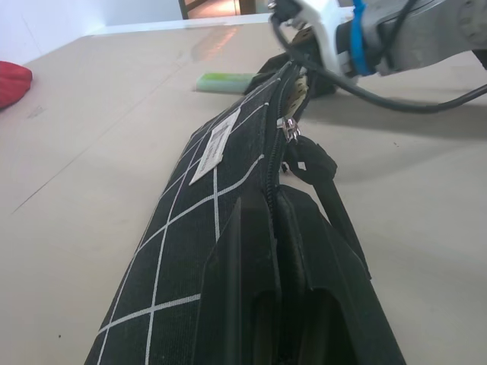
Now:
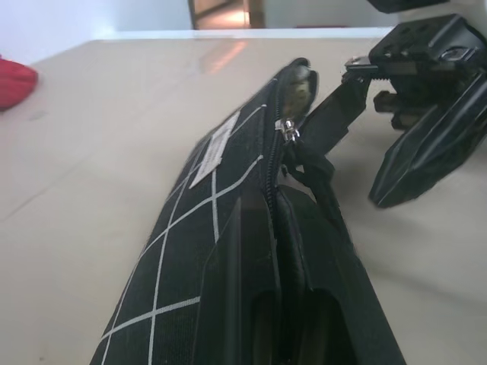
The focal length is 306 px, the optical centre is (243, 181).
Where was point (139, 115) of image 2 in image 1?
[135, 105]
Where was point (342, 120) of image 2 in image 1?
moved
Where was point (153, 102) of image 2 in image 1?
[148, 92]
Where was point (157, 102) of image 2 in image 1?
[152, 92]
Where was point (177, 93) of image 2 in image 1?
[172, 83]
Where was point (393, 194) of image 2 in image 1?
moved
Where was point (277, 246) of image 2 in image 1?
on the gripper
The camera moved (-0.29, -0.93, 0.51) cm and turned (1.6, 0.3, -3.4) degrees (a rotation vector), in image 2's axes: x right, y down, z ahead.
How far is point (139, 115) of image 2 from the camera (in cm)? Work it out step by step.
Match in image 1: (135, 105)
Lens distortion: small
With the camera's turn undone = (135, 105) rotated by (-1.6, -0.3, 3.4) degrees = (138, 108)
Shift in y = 108 − 115 = -7 px, too small to triangulate
Depth ≈ 37.9 cm
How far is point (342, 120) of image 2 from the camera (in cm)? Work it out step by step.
Match in image 1: it moved, so can't triangulate
Depth ≈ 18.6 cm
